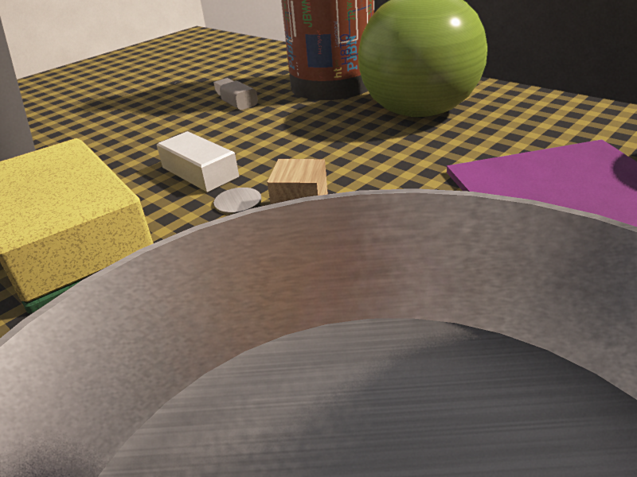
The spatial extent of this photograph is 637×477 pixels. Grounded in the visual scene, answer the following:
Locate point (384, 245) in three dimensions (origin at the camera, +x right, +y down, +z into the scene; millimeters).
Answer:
(25, 3, 202)

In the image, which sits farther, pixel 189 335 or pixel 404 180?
pixel 404 180

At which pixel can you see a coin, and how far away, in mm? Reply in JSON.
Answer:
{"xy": [237, 200], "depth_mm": 290}

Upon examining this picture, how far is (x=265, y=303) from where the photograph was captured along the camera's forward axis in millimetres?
198

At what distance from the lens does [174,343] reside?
0.18 m

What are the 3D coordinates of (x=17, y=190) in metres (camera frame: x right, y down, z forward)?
(-0.139, -0.022, 0.248)

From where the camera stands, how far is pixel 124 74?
0.50 m

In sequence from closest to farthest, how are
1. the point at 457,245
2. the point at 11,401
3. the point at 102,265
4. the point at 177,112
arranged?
1. the point at 11,401
2. the point at 457,245
3. the point at 102,265
4. the point at 177,112

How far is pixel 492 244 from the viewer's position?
192mm

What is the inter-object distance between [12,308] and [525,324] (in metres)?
0.21

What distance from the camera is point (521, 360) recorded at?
0.18m

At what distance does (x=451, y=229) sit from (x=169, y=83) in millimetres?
351

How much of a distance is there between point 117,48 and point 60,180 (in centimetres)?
38.4

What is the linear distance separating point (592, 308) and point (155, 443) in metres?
0.15

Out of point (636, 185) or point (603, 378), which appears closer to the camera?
point (603, 378)

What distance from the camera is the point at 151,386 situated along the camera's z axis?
0.18m

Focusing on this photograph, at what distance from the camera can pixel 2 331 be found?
221mm

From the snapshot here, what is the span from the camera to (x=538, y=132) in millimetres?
334

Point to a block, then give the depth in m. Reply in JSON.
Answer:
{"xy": [198, 160], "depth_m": 0.298}
